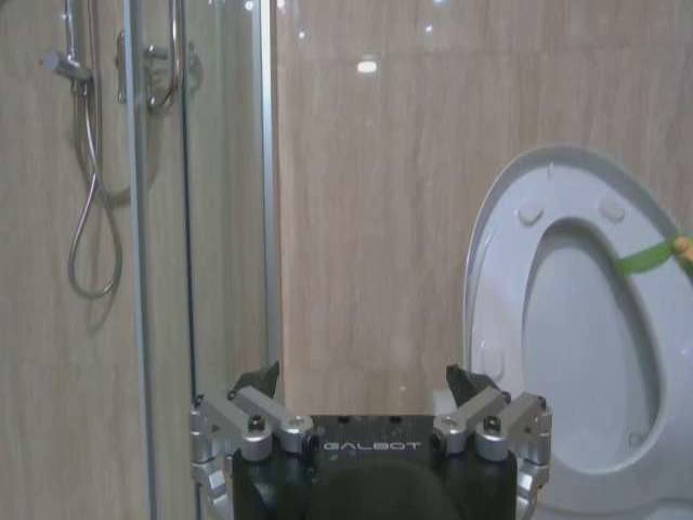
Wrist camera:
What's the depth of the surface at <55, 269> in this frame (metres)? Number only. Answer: 0.992
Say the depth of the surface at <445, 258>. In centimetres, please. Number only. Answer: 91.9
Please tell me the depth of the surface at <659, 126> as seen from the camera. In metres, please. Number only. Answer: 0.841
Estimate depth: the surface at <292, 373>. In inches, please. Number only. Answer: 38.8
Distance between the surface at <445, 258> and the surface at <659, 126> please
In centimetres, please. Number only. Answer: 56.3
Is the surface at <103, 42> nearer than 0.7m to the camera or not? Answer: no
